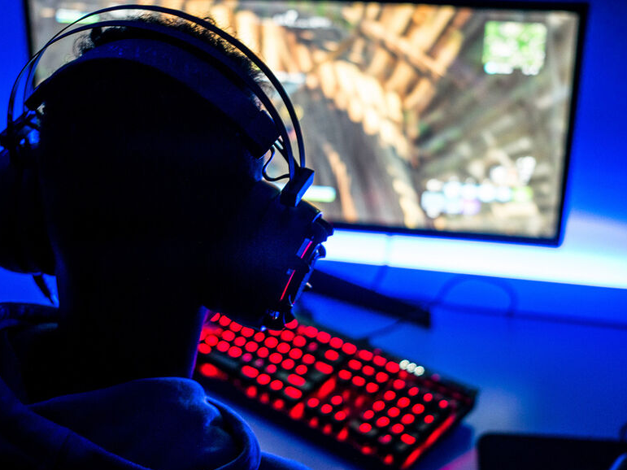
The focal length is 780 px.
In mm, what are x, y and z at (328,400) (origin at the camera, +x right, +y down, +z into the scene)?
(18, 212, 1001)

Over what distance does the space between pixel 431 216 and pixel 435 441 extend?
46 cm

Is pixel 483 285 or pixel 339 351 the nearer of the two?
pixel 339 351

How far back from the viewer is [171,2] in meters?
1.20

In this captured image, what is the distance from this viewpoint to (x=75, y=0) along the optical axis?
123 centimetres

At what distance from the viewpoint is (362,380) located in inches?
40.8

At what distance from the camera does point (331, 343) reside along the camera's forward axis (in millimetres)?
1109

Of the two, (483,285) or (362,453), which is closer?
(362,453)

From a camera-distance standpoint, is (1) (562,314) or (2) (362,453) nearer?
(2) (362,453)

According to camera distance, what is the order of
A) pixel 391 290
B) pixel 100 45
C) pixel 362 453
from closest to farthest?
pixel 100 45, pixel 362 453, pixel 391 290

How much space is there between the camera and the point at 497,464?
36.8 inches

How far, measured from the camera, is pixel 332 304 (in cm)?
128

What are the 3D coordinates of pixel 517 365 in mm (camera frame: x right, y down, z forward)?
(292, 187, 1142)

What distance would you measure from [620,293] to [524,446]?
0.50 meters

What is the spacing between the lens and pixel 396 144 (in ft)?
4.13

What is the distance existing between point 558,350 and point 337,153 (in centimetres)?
46

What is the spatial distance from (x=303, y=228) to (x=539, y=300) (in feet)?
2.57

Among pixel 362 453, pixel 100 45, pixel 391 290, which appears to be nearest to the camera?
pixel 100 45

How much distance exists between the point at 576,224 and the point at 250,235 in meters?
0.96

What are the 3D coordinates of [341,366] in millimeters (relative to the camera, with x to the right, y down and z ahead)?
(38, 179, 1066)

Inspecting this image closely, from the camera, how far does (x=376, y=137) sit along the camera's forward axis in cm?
126

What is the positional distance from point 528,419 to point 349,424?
242 millimetres

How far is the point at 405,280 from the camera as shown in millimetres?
1360
